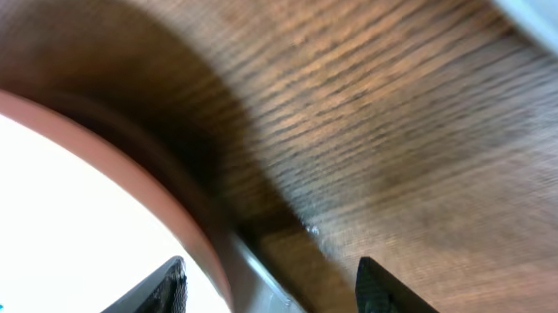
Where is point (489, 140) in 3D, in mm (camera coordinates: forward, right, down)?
(89, 58, -4)

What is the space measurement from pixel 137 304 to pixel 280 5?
0.255 feet

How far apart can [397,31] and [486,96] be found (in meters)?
0.03

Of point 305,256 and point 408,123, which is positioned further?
point 305,256

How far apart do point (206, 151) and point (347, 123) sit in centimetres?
4.7

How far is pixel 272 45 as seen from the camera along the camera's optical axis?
0.09m

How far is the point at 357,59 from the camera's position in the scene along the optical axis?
86 mm

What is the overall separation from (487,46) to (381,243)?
2.63 inches

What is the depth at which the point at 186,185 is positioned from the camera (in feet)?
0.37

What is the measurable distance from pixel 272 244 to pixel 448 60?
8.2 centimetres

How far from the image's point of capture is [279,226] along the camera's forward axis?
11.5 cm

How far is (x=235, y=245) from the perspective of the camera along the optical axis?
4.80 inches

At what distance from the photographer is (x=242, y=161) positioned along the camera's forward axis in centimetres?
10.6

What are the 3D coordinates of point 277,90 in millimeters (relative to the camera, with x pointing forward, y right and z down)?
(94, -1, -19)

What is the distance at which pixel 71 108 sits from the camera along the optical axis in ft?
0.36

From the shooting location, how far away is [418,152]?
9.4 centimetres

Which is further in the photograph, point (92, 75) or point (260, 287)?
point (260, 287)

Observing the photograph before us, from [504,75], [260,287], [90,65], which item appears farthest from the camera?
[260,287]

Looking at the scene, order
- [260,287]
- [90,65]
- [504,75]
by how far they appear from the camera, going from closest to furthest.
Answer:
1. [504,75]
2. [90,65]
3. [260,287]

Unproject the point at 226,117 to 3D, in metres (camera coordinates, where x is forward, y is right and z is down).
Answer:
(0.101, -0.017, -0.012)

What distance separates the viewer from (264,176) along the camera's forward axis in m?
0.11

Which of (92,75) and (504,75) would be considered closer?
(504,75)

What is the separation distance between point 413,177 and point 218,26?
0.237 ft
